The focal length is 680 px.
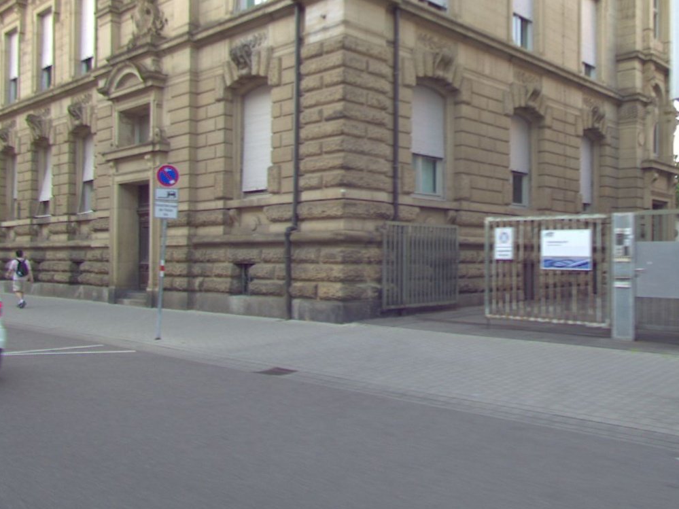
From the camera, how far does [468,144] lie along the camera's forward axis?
1797cm

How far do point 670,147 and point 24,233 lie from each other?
25.9m

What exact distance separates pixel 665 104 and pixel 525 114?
29.9 ft

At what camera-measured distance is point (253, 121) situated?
59.8 ft

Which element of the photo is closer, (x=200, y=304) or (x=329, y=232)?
(x=329, y=232)

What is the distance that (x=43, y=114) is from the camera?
27.3 meters

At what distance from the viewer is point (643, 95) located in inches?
943

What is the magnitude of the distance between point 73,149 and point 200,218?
9305 mm

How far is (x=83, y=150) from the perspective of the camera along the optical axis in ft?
84.5

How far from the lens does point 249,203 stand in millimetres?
17631

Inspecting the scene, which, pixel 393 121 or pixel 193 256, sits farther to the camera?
pixel 193 256

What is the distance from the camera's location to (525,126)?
20951 mm

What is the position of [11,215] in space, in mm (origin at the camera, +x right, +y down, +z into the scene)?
(-13990, -1673, 30914)

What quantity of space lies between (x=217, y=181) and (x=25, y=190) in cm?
1375

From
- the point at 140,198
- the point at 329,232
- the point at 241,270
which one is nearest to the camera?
the point at 329,232

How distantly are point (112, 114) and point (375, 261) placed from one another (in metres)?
11.6

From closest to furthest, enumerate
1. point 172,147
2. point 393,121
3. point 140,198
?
point 393,121, point 172,147, point 140,198

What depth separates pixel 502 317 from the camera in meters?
15.3

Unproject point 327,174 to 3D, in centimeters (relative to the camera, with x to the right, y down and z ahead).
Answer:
(-25, -172, 1505)

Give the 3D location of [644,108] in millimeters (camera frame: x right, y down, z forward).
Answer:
(11494, -5347, 24405)

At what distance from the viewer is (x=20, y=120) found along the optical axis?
29.1m

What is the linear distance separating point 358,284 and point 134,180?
9408 millimetres

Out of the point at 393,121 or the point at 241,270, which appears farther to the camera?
the point at 241,270
